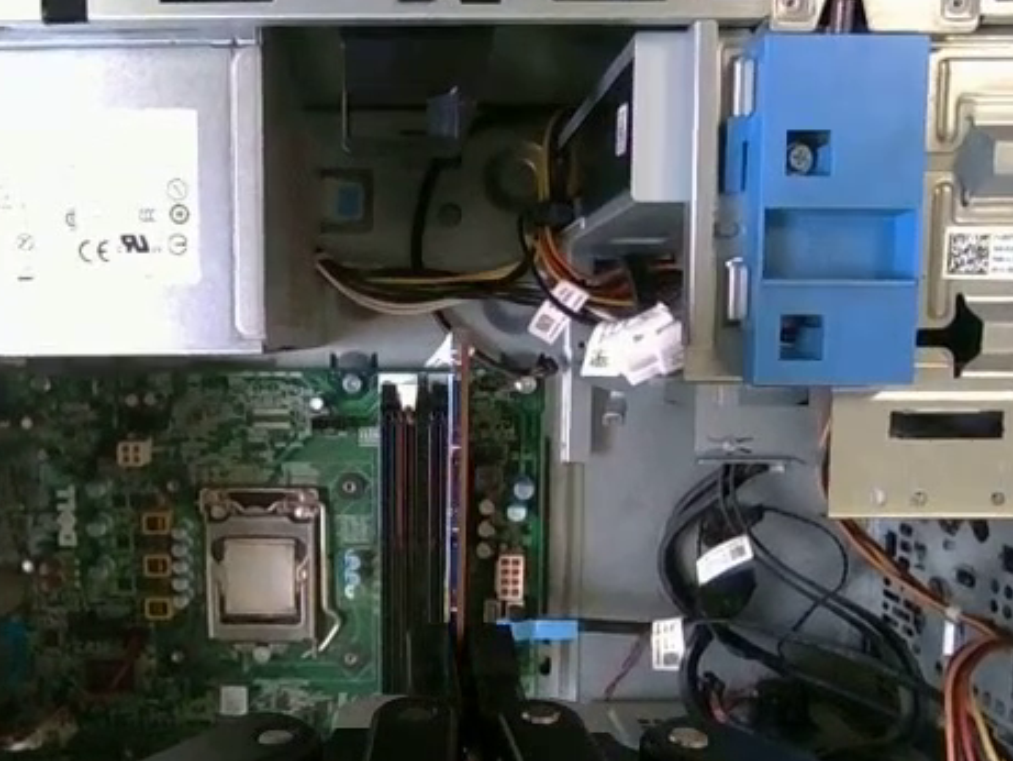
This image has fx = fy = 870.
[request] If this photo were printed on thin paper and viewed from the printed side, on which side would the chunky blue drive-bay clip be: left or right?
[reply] Right.
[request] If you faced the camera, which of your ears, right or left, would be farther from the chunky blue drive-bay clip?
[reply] Right.
